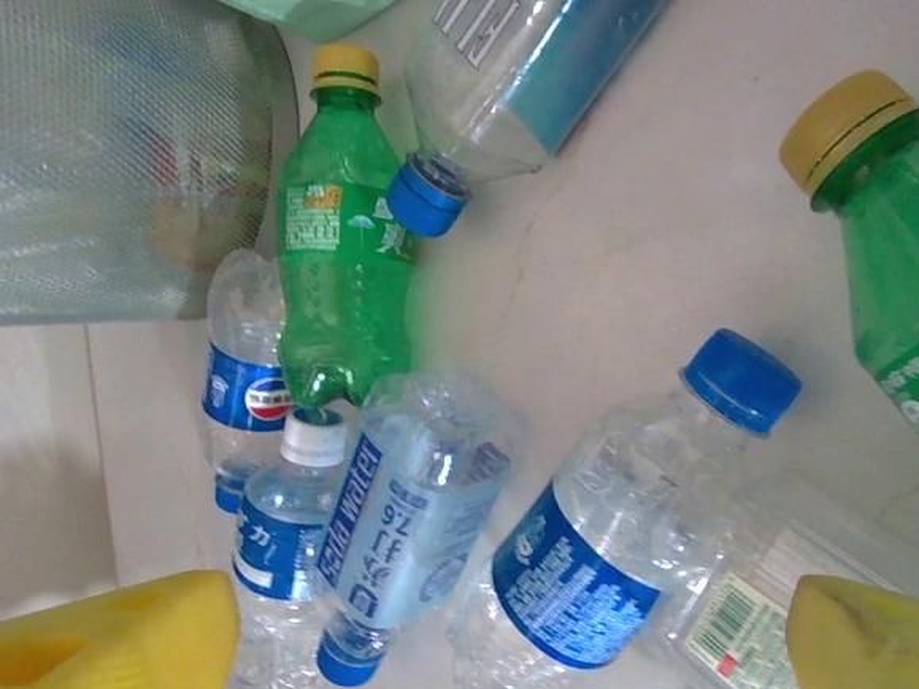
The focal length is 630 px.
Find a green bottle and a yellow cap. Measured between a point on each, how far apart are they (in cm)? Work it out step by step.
Green bottle: pixel (343, 246), depth ≈ 26.5 cm
Yellow cap: pixel (865, 102), depth ≈ 14.5 cm
Offset across the image ≈ 15.4 cm
Depth offset = 26.5 − 14.5 = 12.0 cm
Straight-line distance = √(offset across the image² + depth offset²) = √(15.4² + 12.0²) = 19.5 cm
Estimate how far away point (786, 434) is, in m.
0.20
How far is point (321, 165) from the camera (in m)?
0.27
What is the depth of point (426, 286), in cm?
30.4
